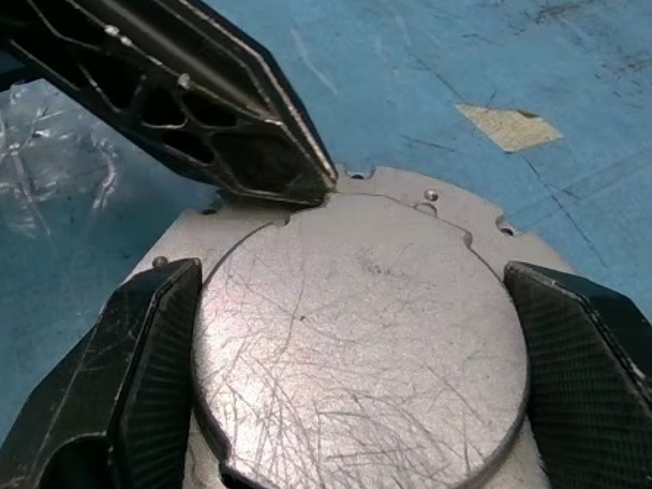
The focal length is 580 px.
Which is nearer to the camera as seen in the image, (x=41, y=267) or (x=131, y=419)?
(x=131, y=419)

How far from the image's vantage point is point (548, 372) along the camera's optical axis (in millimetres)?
90

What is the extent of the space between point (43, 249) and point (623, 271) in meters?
0.161

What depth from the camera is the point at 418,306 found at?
3.86 inches

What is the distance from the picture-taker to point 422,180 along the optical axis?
0.123 meters

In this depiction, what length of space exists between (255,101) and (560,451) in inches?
2.91

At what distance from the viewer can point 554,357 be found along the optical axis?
88 millimetres

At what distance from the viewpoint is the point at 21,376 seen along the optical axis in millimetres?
133

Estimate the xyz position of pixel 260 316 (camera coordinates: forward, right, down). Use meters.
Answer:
(0.095, -0.011, 0.012)

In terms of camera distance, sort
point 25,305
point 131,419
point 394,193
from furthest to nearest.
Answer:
point 25,305 → point 394,193 → point 131,419

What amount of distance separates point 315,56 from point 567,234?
0.109m

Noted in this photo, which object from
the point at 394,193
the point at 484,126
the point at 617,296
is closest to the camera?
the point at 617,296

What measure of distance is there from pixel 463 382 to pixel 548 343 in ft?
0.046

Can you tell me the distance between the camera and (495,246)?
0.371 ft

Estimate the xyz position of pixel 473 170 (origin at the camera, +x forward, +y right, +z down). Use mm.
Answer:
(186, 47, -23)

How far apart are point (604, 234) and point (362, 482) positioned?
0.419 ft

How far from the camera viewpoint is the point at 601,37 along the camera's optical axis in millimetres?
238

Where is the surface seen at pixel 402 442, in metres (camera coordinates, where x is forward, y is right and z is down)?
(0.083, 0.011, 0.028)

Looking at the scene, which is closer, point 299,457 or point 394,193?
point 299,457

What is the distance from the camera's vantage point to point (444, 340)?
0.309ft

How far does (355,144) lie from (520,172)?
0.053 meters

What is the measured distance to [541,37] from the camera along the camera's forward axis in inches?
9.23

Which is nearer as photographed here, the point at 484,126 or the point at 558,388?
the point at 558,388
